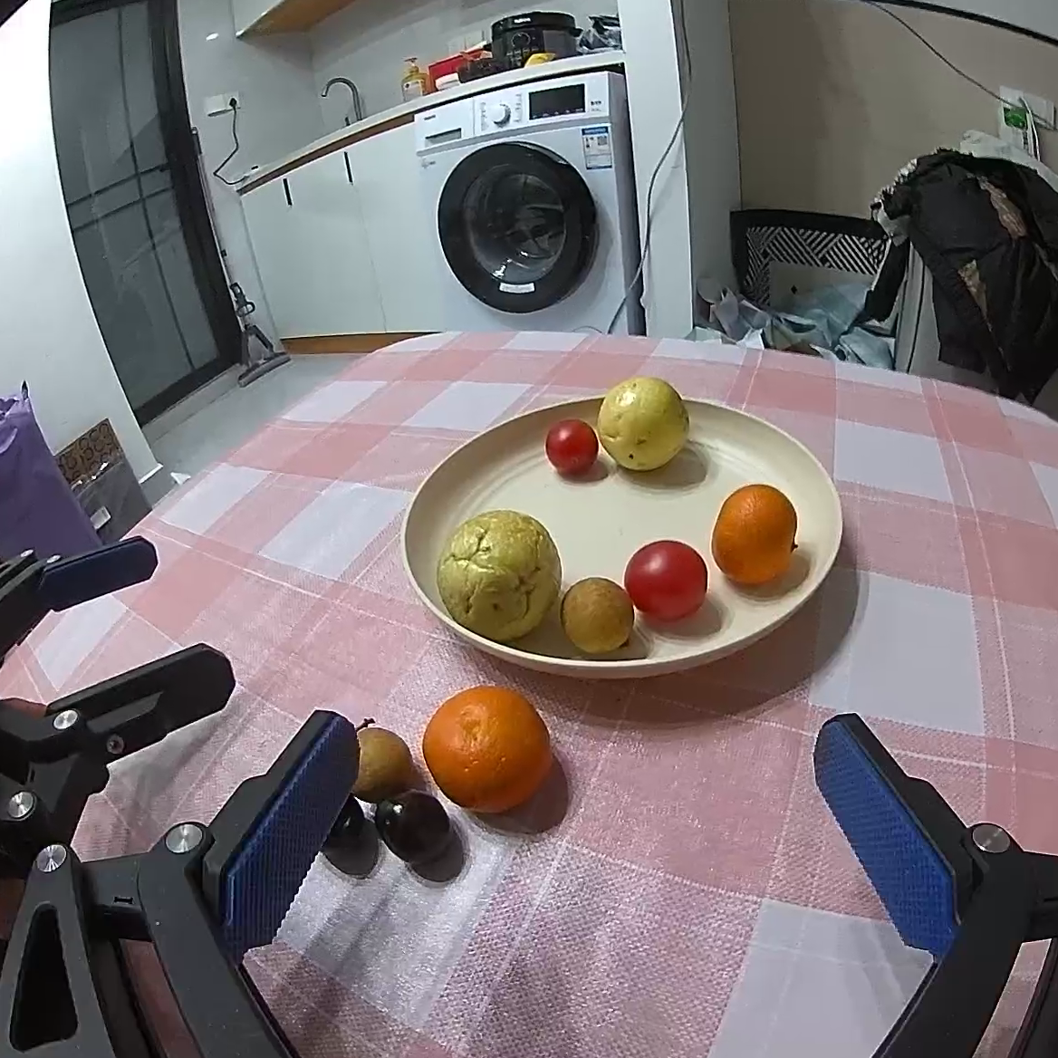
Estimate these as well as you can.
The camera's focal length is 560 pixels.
**Horizontal direction for moving the green fruit seen at 643,424 to the brown fruit seen at 387,772? (left/right)**
left

**Going by the photo, to move the cream plate seen at 603,514 to where the brown fruit seen at 387,772 is, would you go right or left?**
left

**vertically in the picture, does the brown fruit seen at 387,772 go down or up to reach the cream plate seen at 603,514?**
up

**In camera depth, does carrying the brown fruit seen at 387,772 to the cream plate seen at 603,514 take it farther from the lens or closer to the lens?**
farther

**Looking at the orange seen at 487,743, would the cream plate seen at 603,514 have to come closer to the camera or go farther from it to end up there?**
closer

**When the green fruit seen at 643,424 is the comparison point, does the brown fruit seen at 387,772 sit farther from the camera or closer to it?**
closer

**Is the measured width of the green fruit seen at 643,424 above 20 mm? (yes/no)**
yes

